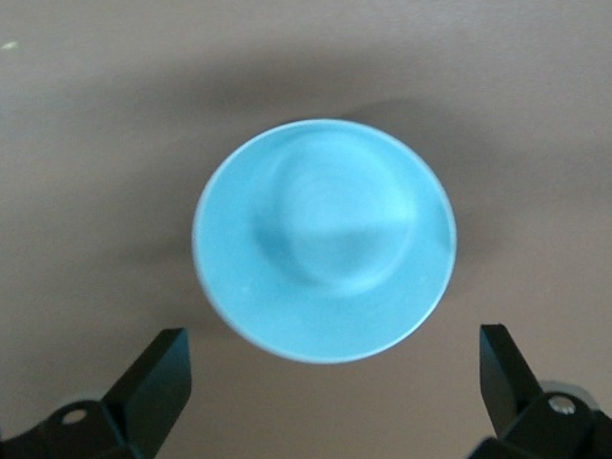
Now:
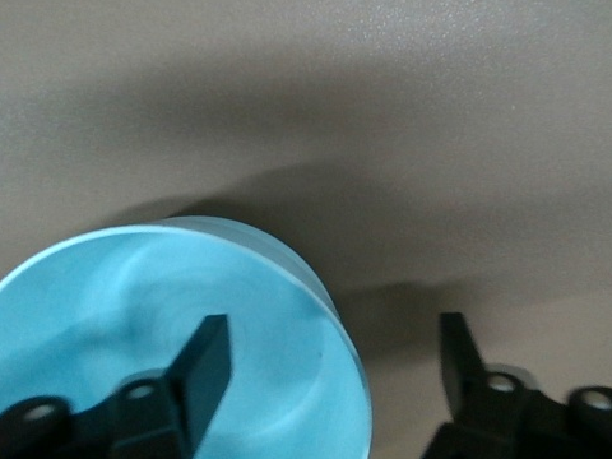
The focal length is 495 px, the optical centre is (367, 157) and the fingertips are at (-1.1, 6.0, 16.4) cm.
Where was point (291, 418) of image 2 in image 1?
[382, 274]
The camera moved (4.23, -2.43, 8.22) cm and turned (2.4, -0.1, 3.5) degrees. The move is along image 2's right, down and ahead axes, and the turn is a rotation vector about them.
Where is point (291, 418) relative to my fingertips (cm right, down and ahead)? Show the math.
Match in image 1: (382, 274)
Lens distortion: small
With the camera's turn undone = (382, 274) rotated by (-2.4, 0.1, -3.5) degrees = (391, 295)
Shift in y = 295 − 418 = -123 px
Pixels from centre = 295 − 157 = 138 px
Depth = (focal length × move down − pixels from centre × move ahead) / shift = (495 × (-2.43) − 138 × 8.22) / (-123) = (-1202.85 − 1134.36) / (-123) = -2337.21 / (-123) = 19.0 cm
Right of the camera ≈ -3.0 cm
Down from the camera ≈ 10.2 cm
From the fingertips = (right, down, depth) − fingertips = (-3.0, 10.2, 19.0) − (-1.1, 6.0, 16.4) = (-1.9, 4.2, 2.6) cm
If I closed now, would that point be between the fingertips? no
